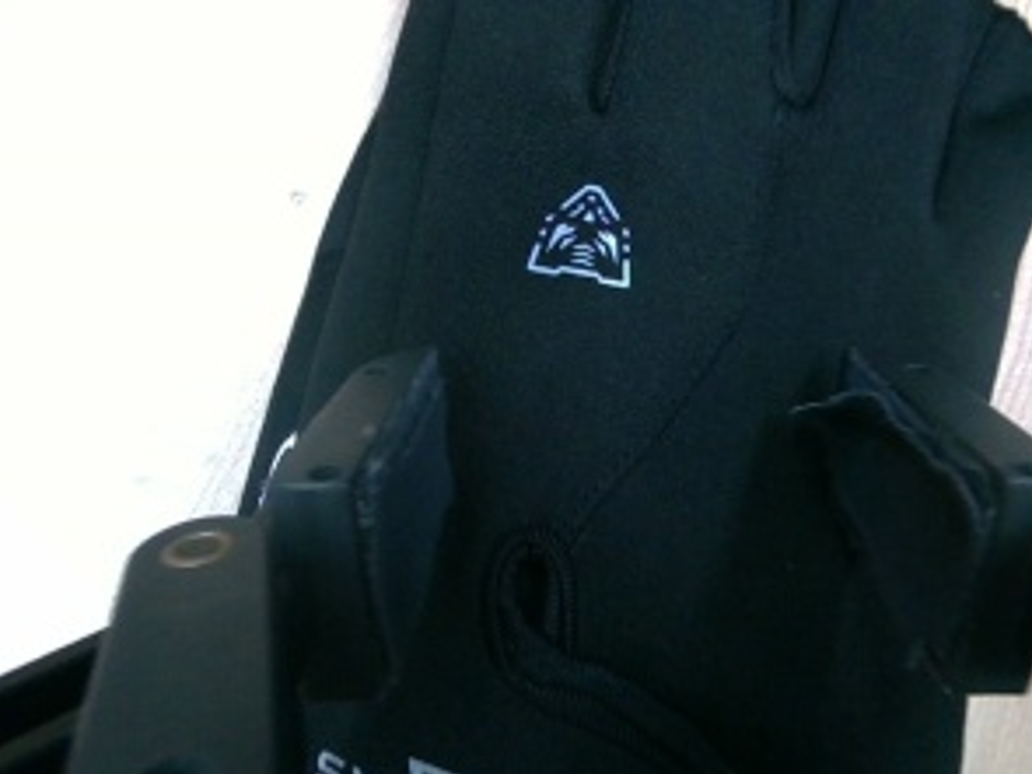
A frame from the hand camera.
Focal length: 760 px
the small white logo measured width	1.1 centimeters
